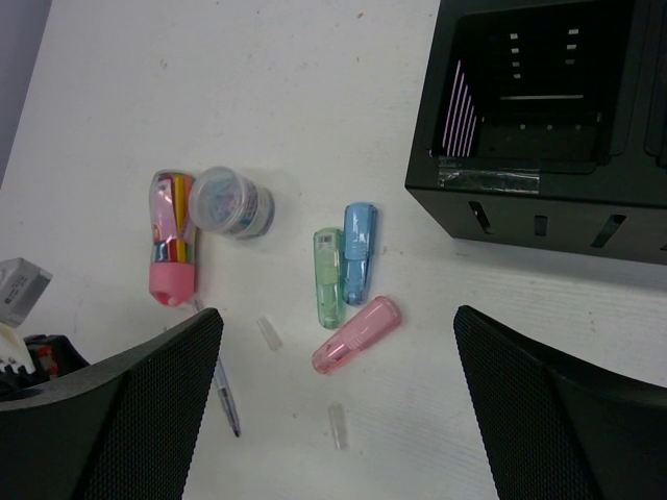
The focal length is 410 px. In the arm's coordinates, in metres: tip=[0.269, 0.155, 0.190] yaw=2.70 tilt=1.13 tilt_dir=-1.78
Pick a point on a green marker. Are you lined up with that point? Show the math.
Green marker: pixel (328, 275)
Spot straight below the gripper: (448, 322)
Error right in the picture ≈ -0.094 m
Error up in the picture ≈ 0.041 m
Picture right, in the arm's axes = (cos(yaw), sin(yaw)) = (cos(2.70), sin(2.70)) = (-0.904, 0.427)
Picture up, in the arm's axes = (-sin(yaw), cos(yaw)) = (-0.427, -0.904)
Move = error right * picture right + error up * picture up = -0.094 * (-0.904, 0.427) + 0.041 * (-0.427, -0.904) = (0.067, -0.077) m
Target = tip + move = (0.269, 0.155) + (0.067, -0.077) = (0.336, 0.078) m
Distance to move = sqrt(0.067^2 + (-0.077)^2) = 0.102 m
Lined up (within 0.02 m)? 0.102 >= 0.02, so no
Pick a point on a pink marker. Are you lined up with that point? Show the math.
Pink marker: pixel (356, 335)
Spot straight below the gripper: (448, 322)
Error right in the picture ≈ -0.069 m
Error up in the picture ≈ -0.009 m
Picture right, in the arm's axes = (cos(yaw), sin(yaw)) = (cos(2.70), sin(2.70)) = (-0.904, 0.427)
Picture up, in the arm's axes = (-sin(yaw), cos(yaw)) = (-0.427, -0.904)
Move = error right * picture right + error up * picture up = -0.069 * (-0.904, 0.427) + (-0.009) * (-0.427, -0.904) = (0.066, -0.021) m
Target = tip + move = (0.269, 0.155) + (0.066, -0.021) = (0.335, 0.134) m
Distance to move = sqrt(0.066^2 + (-0.021)^2) = 0.069 m
Lined up (within 0.02 m)? 0.069 >= 0.02, so no
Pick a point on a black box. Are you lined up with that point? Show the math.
Black box: pixel (542, 136)
Spot straight below the gripper: (448, 322)
Error right in the picture ≈ 0.077 m
Error up in the picture ≈ 0.126 m
Picture right, in the arm's axes = (cos(yaw), sin(yaw)) = (cos(2.70), sin(2.70)) = (-0.904, 0.427)
Picture up, in the arm's axes = (-sin(yaw), cos(yaw)) = (-0.427, -0.904)
Move = error right * picture right + error up * picture up = 0.077 * (-0.904, 0.427) + 0.126 * (-0.427, -0.904) = (-0.123, -0.081) m
Target = tip + move = (0.269, 0.155) + (-0.123, -0.081) = (0.146, 0.074) m
Distance to move = sqrt((-0.123)^2 + (-0.081)^2) = 0.147 m
Lined up (within 0.02 m)? 0.147 >= 0.02, so no
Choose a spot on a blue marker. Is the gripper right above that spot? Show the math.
Blue marker: pixel (360, 251)
Spot straight below the gripper: (448, 322)
Error right in the picture ≈ -0.065 m
Error up in the picture ≈ 0.058 m
Picture right, in the arm's axes = (cos(yaw), sin(yaw)) = (cos(2.70), sin(2.70)) = (-0.904, 0.427)
Picture up, in the arm's axes = (-sin(yaw), cos(yaw)) = (-0.427, -0.904)
Move = error right * picture right + error up * picture up = -0.065 * (-0.904, 0.427) + 0.058 * (-0.427, -0.904) = (0.034, -0.080) m
Target = tip + move = (0.269, 0.155) + (0.034, -0.080) = (0.303, 0.075) m
Distance to move = sqrt(0.034^2 + (-0.080)^2) = 0.087 m
Lined up (within 0.02 m)? 0.087 >= 0.02, so no
